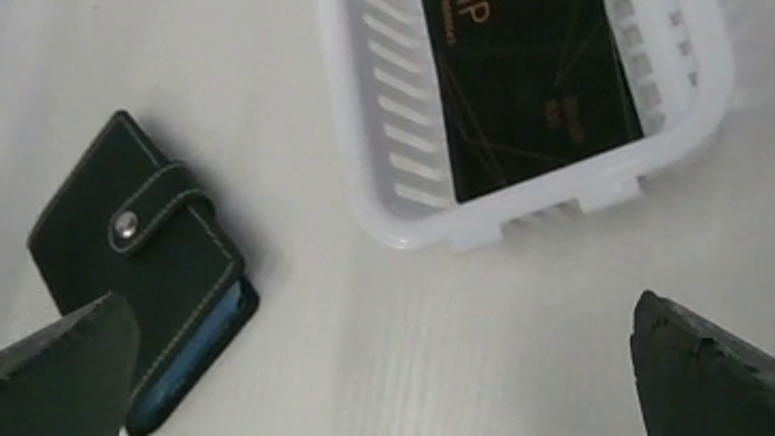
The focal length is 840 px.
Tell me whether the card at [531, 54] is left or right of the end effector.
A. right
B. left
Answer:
A. right
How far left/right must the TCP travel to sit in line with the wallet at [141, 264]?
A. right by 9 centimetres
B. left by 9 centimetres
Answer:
B. left by 9 centimetres
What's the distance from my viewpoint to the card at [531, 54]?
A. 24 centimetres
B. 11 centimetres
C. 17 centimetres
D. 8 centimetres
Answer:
A. 24 centimetres
